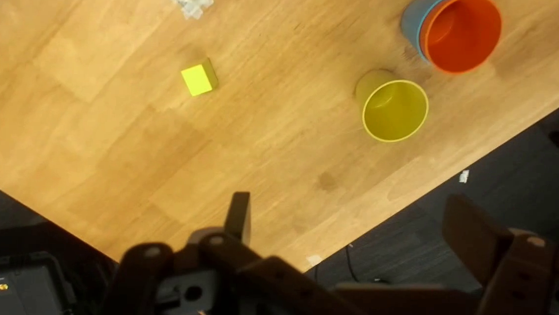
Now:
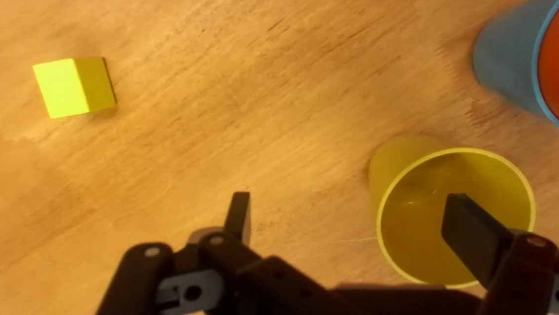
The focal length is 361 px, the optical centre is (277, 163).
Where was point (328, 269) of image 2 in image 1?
[341, 148]
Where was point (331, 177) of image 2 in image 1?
[336, 99]
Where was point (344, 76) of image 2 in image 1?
[337, 46]
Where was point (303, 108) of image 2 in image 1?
[317, 66]
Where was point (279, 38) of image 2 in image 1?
[300, 32]
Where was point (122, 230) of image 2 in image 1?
[228, 148]
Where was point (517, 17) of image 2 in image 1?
[413, 16]
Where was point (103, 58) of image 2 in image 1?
[208, 58]
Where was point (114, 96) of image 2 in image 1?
[216, 77]
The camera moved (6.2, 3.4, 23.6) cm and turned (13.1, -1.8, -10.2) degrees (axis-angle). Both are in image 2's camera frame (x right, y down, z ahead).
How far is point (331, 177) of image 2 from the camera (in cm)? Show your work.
In image 1: (336, 99)
Lens distortion: small
With the camera's turn undone = (336, 99) rotated by (-13.1, 1.8, 10.2) degrees = (350, 194)
Disparity in x = 350 - 331 = 19 px
Pixels from centre = 350 - 277 = 73 px
Depth = (focal length * move right - pixels from centre * move ahead) / disparity = (361 * 6.2 - 73 * 23.6) / 19 = (2238.2 - 1722.8) / 19 = 515.4 / 19 = 27.1 cm
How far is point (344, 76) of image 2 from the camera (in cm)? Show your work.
In image 1: (337, 46)
Lens distortion: small
With the camera's turn undone = (337, 46) rotated by (-13.1, 1.8, 10.2) degrees = (358, 144)
Disparity in y = 144 - 76 = 68 px
Pixels from centre = 144 - 163 = -19 px
Depth = (focal length * move down - pixels from centre * move ahead) / disparity = (361 * 3.4 - (-19) * 23.6) / 68 = (1227.4 - (-448.4)) / 68 = 1675.8 / 68 = 24.6 cm
